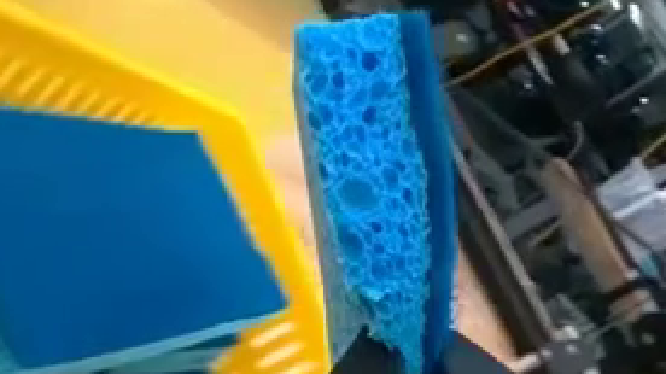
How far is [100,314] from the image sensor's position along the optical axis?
17.1cm

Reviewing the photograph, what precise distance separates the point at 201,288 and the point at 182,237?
1.6 centimetres

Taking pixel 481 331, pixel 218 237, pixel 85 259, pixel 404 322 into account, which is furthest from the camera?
pixel 481 331

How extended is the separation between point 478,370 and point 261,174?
0.613 feet

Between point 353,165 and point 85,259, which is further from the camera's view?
point 85,259

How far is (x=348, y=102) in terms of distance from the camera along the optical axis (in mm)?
94

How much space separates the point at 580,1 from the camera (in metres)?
4.611

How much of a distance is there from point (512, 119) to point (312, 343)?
180.09 inches

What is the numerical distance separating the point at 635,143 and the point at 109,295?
14.840 feet

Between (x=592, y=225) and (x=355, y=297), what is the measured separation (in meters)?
1.905

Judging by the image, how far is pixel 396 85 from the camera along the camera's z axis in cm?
9.4

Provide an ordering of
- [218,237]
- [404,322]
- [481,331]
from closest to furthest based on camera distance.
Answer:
[404,322] < [218,237] < [481,331]

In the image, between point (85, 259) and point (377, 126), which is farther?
point (85, 259)

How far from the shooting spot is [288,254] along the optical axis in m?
0.259

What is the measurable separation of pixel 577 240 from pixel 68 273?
1853 mm

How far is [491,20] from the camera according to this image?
15.624 feet

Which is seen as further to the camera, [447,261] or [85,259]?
[85,259]

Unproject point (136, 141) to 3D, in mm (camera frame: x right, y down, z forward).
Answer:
(-56, -13, 225)

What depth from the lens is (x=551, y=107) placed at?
450.0 centimetres

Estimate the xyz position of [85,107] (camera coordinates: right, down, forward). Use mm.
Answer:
(-73, -23, 233)

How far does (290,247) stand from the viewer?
26.0cm

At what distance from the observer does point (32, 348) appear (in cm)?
15.1

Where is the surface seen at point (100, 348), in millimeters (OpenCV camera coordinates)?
(-49, 35, 166)
